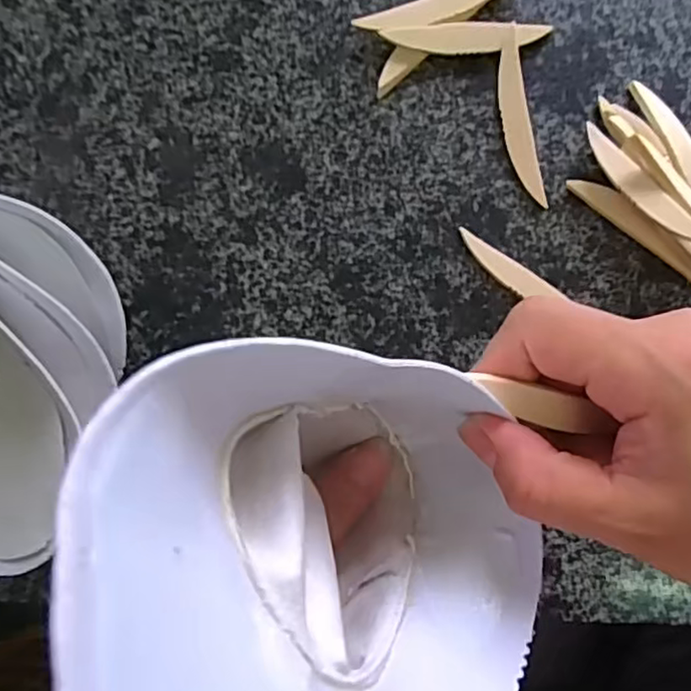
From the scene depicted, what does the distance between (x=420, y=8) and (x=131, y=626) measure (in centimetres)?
31.9

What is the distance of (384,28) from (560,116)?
0.095 metres

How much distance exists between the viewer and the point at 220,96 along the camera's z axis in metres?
0.355

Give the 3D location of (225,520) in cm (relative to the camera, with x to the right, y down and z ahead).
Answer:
(-2.4, 3.7, 13.4)

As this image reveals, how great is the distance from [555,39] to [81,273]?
24.7cm

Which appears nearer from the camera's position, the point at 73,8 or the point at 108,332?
the point at 108,332

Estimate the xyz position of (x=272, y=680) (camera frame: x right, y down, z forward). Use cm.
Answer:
(-1.4, 6.6, 12.0)

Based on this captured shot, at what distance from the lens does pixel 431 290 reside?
0.323 meters

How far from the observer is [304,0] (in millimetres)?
354

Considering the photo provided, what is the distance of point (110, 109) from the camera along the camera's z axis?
0.363m

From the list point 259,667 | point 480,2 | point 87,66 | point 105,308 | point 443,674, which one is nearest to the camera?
point 259,667

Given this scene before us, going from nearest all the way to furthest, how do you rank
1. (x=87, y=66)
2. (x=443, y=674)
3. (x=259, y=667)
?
(x=259, y=667) → (x=443, y=674) → (x=87, y=66)

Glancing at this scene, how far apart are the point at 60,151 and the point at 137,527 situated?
306mm

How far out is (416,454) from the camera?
9.11 inches

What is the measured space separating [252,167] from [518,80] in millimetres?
137

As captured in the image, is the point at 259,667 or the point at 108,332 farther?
the point at 108,332

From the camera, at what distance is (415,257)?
1.071 ft

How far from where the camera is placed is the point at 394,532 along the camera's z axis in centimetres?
22.1

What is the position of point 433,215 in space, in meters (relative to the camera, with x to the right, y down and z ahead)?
(0.047, -0.061, 0.328)

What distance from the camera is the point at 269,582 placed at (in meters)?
0.136

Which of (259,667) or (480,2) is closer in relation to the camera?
(259,667)

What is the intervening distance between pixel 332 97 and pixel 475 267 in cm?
11.0

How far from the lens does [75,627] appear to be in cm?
8.3
